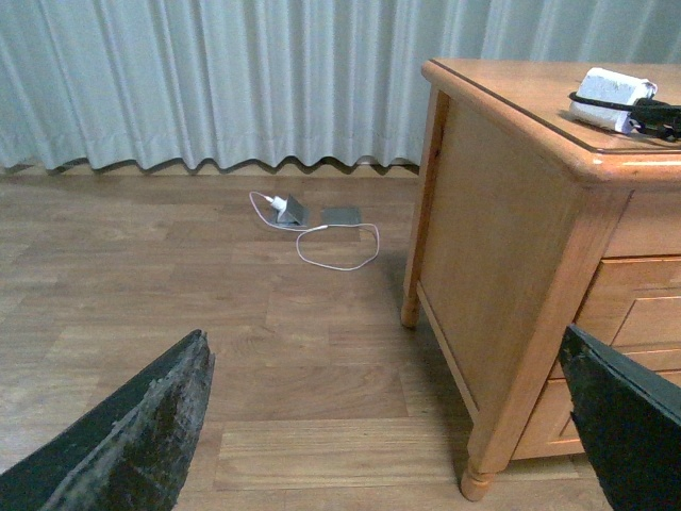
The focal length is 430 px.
Prompt: Check if the spot at pixel [125, 190] is closer to camera than the spot at pixel [578, 404].
(A) No (B) Yes
Response: (A)

Prompt: Which one is more distant from the lens: the spot at pixel [404, 431] or the spot at pixel [3, 165]?
(A) the spot at pixel [404, 431] (B) the spot at pixel [3, 165]
Response: (B)

Prompt: At what distance from the camera does the spot at pixel [186, 33] appear?
(A) 400 millimetres (B) 1405 millimetres (C) 213 millimetres (D) 750 millimetres
Response: (B)

Prompt: Depth of the spot at pixel [408, 277] from the viewer?
(A) 879 millimetres (B) 1844 millimetres (C) 419 millimetres (D) 3869 millimetres
Response: (A)

Prompt: distance from camera to the spot at pixel [298, 445]?
(A) 1172 millimetres (B) 692 millimetres
Response: (B)

